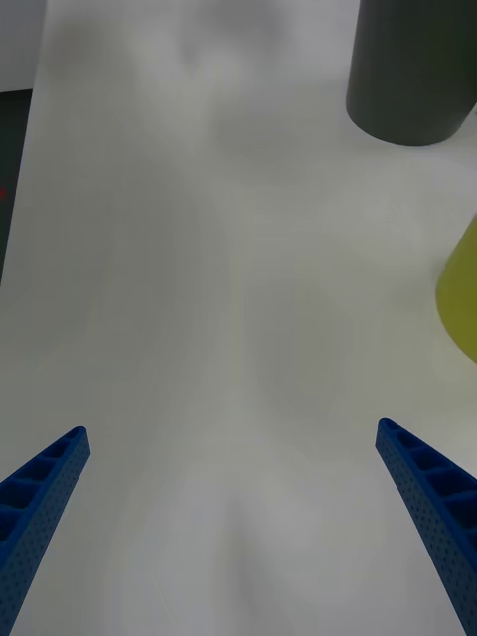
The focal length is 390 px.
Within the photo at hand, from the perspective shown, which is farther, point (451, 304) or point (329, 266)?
point (329, 266)

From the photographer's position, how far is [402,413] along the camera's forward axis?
1.090ft

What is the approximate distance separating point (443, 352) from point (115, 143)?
0.454 metres

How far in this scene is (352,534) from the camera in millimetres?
289

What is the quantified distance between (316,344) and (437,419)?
0.394 feet

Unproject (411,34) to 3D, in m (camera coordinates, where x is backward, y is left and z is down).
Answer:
(-0.393, -0.180, -0.292)

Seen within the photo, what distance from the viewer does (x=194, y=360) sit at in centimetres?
35.6

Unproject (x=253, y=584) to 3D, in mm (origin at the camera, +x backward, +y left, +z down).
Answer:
(-273, -14, 186)

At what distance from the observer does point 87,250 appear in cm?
41.4

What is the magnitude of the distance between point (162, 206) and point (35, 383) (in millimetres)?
234

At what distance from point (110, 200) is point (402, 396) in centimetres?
37.3

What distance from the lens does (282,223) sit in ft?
1.442

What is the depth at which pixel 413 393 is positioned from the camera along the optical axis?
1.118ft

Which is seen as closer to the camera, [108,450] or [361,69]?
[108,450]

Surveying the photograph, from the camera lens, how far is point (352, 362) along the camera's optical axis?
35.6 cm

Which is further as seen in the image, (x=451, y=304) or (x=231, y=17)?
(x=231, y=17)

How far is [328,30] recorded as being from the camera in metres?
0.646
